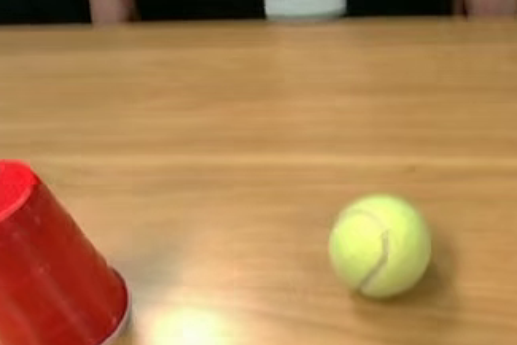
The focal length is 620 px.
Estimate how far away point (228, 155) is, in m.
0.535
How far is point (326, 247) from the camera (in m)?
0.451
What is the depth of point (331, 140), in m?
0.532
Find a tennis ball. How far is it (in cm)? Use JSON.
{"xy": [379, 240], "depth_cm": 37.1}
